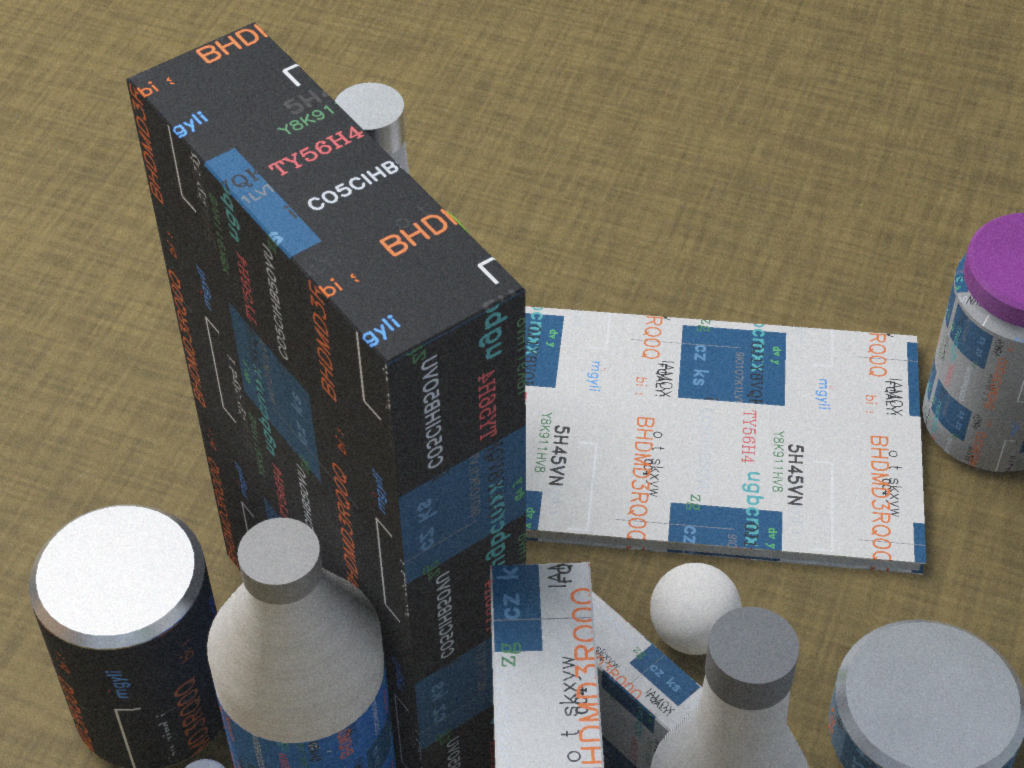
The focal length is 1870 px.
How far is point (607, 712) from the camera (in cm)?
80.8
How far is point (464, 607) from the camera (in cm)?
73.8
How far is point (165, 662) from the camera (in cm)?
79.0
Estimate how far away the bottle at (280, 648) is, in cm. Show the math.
Physical size ≈ 6.7 cm
Endpoints: (208, 656), (381, 637)
Size in the image = sqrt((381 - 208)^2 + (656 - 637)^2) = 174 px
Depth = focal length * physical size / size in the image = 1870 * 6.7 / 174 = 72.0 cm
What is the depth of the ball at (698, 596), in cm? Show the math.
Physical size ≈ 4.1 cm
Endpoints: (665, 641), (718, 569)
Size in the image = sqrt((718 - 665)^2 + (641 - 569)^2) = 89 px
Depth = focal length * physical size / size in the image = 1870 * 4.1 / 89 = 86.1 cm
